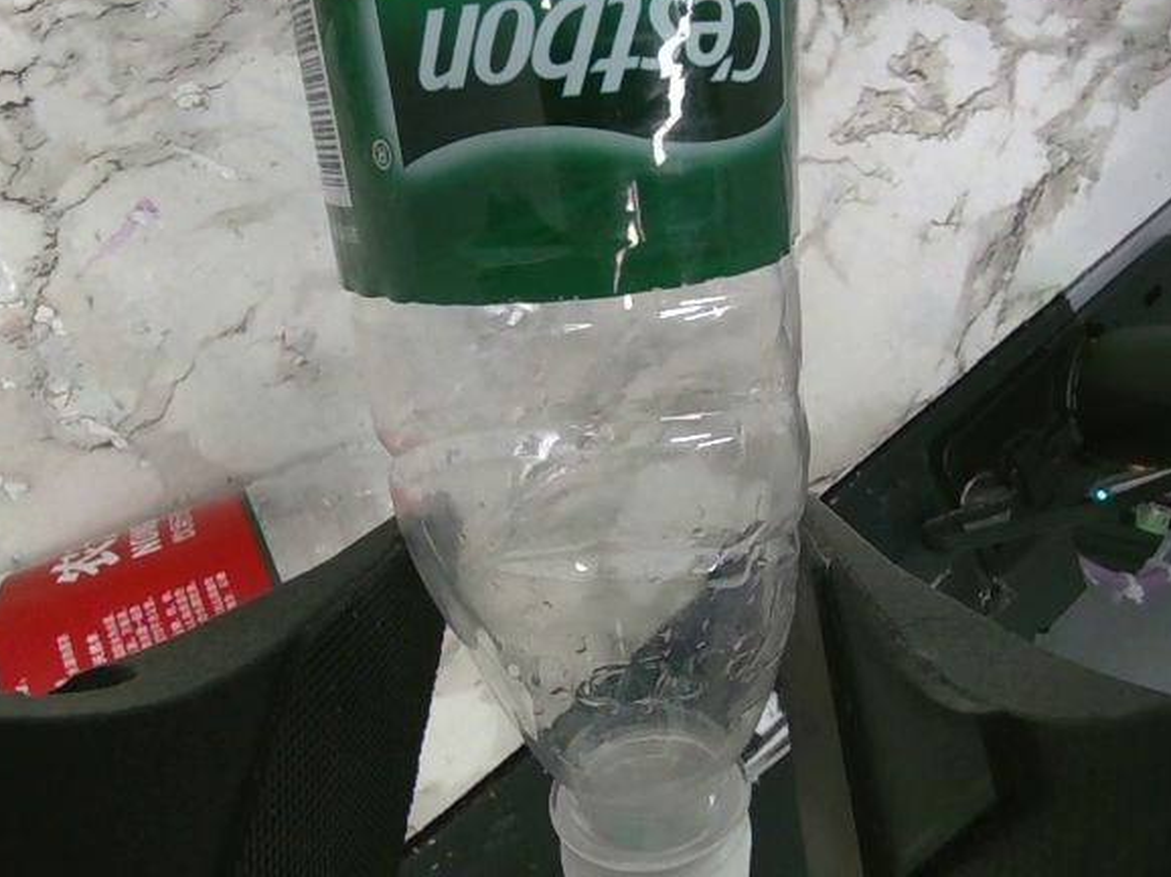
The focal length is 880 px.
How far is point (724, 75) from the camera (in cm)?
8.6
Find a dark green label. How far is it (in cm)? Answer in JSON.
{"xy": [548, 57], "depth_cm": 8.1}
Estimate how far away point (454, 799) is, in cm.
27.5
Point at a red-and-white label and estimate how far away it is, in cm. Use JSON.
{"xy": [94, 604], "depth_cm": 18.0}
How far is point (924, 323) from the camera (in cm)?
36.0
